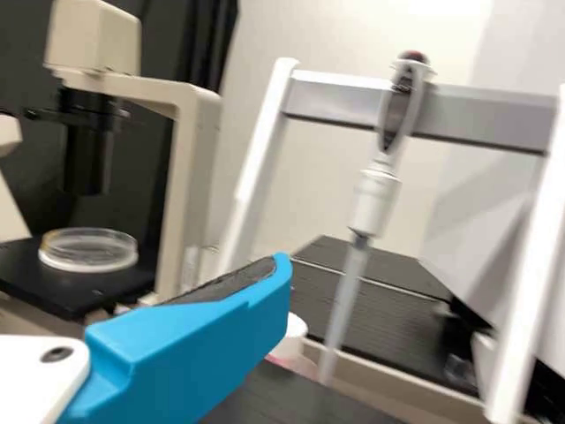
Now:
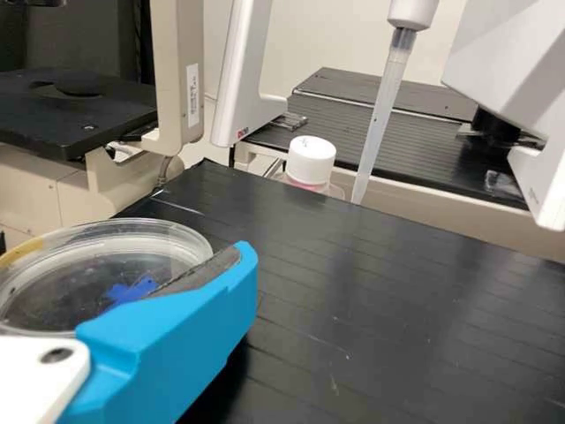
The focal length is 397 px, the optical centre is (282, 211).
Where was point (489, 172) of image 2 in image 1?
[451, 356]
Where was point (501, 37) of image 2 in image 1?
[460, 234]
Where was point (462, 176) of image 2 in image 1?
[426, 359]
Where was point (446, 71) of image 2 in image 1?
[421, 255]
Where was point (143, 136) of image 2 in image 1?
[139, 299]
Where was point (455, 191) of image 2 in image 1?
[417, 374]
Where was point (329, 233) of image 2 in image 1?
[285, 412]
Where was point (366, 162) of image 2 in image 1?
[332, 341]
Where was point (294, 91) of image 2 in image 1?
[289, 258]
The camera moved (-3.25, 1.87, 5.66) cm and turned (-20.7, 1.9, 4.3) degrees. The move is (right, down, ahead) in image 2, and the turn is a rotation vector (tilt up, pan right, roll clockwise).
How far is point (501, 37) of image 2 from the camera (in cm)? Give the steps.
Match in image 1: (460, 234)
Lens distortion: small
With the camera's turn undone = (460, 234) rotated by (20.7, -1.9, -4.3) degrees = (449, 74)
Shift in x = 449 - 501 = -52 px
Pixels from centre = 449 - 282 = 167 px
Depth = (focal length * move right - pixels from centre * move ahead) / shift = (397 * (-3.25) - 167 * 5.66) / (-52) = (-1290.25 - 945.22) / (-52) = -2235.47 / (-52) = 43.0 cm
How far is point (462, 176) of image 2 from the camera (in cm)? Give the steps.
Match in image 1: (426, 359)
Lens distortion: small
With the camera's turn undone = (426, 359) rotated by (20.7, -1.9, -4.3) degrees = (408, 199)
Shift in x = 408 - 462 = -54 px
Pixels from centre = 408 - 282 = 126 px
Depth = (focal length * move right - pixels from centre * move ahead) / shift = (397 * (-3.25) - 126 * 5.66) / (-54) = (-1290.25 - 713.16) / (-54) = -2003.41 / (-54) = 37.1 cm
